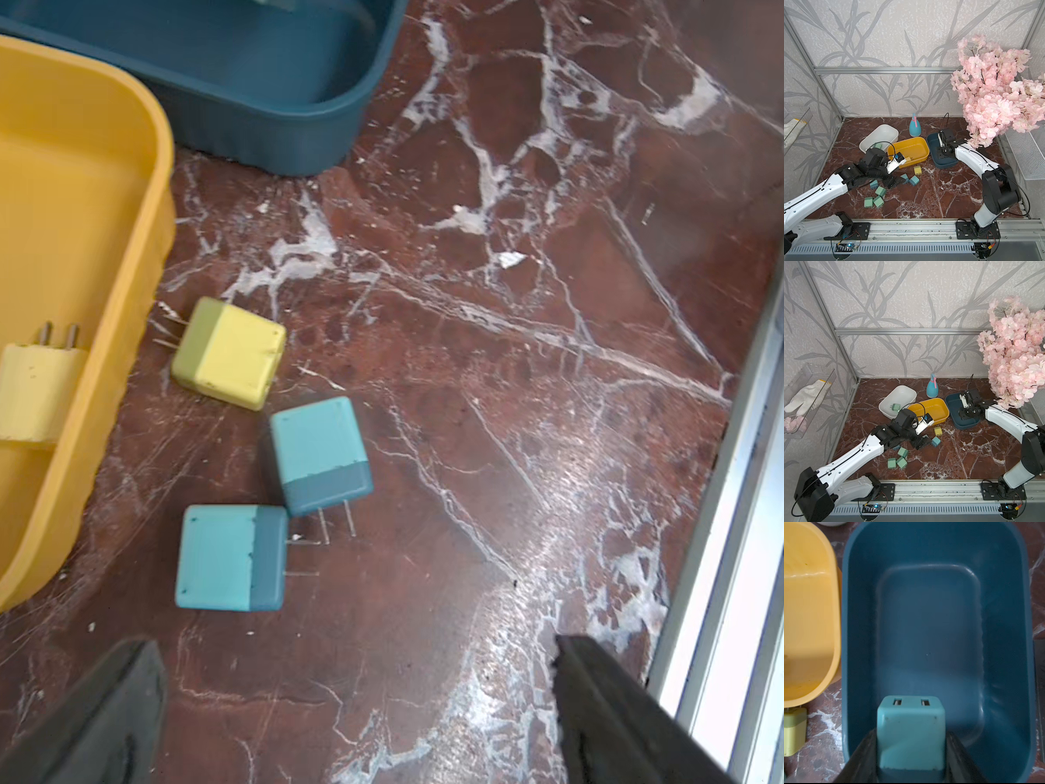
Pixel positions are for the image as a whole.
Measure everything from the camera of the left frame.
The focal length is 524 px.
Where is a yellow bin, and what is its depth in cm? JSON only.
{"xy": [128, 106], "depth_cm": 25.4}
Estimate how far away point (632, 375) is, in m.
0.301
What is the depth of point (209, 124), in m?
0.273
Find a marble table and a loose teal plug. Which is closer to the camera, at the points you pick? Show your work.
Marble table: at (538, 325), depth: about 30.4 cm
Loose teal plug: at (317, 453), depth: about 24.4 cm
Comparison: 24.4 < 30.4
Closer: loose teal plug
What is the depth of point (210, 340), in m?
0.254
